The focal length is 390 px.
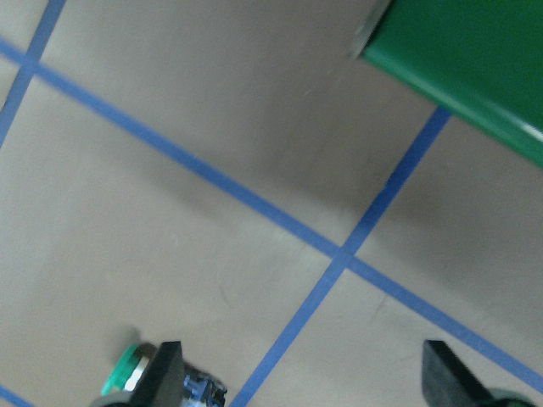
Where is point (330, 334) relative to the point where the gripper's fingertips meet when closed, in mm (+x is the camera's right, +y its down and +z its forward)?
(26, 31, 108)

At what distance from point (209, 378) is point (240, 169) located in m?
0.151

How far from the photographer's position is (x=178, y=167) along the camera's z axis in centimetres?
25.5

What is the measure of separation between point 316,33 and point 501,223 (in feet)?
0.541

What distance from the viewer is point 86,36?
0.245 m

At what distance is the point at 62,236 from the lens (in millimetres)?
270

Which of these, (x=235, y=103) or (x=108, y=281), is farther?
(x=108, y=281)

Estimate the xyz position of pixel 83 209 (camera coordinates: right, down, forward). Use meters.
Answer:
(-0.130, 0.004, 0.265)

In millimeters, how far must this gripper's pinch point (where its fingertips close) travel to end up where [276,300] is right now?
107

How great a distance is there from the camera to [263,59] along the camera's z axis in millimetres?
240

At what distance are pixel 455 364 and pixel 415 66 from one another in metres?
0.119

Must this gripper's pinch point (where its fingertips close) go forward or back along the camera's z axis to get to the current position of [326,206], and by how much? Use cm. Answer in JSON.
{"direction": "forward", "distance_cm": 9.3}

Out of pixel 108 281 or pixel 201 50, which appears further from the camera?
pixel 108 281

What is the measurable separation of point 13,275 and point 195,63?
0.648 ft

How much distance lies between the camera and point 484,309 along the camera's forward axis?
0.257 meters

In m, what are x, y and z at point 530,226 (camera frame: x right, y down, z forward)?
(0.161, 0.015, 0.246)

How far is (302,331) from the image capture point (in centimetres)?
26.9

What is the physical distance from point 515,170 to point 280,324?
180mm

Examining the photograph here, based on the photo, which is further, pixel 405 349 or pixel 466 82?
pixel 405 349

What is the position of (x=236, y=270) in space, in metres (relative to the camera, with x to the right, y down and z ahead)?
(-0.026, 0.045, 0.265)

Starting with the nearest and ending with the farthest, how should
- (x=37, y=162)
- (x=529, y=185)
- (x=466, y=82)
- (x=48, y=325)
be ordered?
(x=466, y=82)
(x=529, y=185)
(x=37, y=162)
(x=48, y=325)

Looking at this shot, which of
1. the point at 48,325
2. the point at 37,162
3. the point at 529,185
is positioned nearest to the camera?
the point at 529,185

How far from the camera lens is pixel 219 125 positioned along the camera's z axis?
249 millimetres

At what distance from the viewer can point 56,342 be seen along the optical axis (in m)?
0.285

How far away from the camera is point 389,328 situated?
0.868 feet

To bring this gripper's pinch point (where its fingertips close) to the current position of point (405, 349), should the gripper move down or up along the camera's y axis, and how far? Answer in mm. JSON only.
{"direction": "down", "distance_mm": 41}

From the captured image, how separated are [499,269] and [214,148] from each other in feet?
0.653
